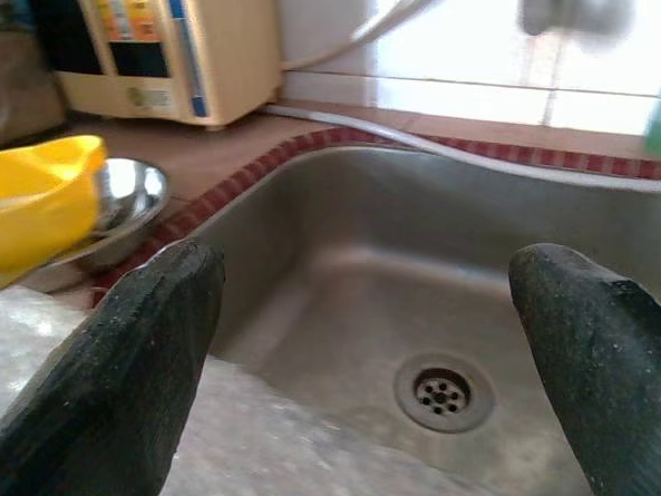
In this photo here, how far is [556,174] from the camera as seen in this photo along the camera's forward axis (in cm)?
38.0

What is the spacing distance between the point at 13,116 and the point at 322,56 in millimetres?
338

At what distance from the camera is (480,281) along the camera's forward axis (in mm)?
469

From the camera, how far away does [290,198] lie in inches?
17.80

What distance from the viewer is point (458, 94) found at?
0.48 meters

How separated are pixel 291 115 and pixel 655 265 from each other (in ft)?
1.28

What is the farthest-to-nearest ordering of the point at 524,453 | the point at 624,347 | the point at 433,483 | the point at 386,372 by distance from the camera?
the point at 386,372
the point at 524,453
the point at 433,483
the point at 624,347

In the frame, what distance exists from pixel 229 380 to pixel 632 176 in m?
0.37

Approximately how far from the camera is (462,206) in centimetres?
43.9

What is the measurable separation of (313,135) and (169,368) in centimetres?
42.1

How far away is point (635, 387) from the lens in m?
0.06

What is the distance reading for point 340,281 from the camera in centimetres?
50.2

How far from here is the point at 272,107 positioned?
20.23 inches

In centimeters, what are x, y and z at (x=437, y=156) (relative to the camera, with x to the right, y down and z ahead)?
(10.3, -8.9, 42.5)

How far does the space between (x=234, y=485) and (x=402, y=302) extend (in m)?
0.35

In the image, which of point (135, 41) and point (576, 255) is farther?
point (135, 41)

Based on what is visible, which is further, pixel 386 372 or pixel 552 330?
pixel 386 372

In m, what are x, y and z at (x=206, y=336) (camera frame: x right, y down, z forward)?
(-0.024, 0.017, 0.087)

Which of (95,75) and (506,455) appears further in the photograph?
(95,75)

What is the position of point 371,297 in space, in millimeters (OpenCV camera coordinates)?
(44, 52, 482)

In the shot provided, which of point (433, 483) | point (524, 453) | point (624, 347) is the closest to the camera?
point (624, 347)

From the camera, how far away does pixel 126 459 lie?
0.06m
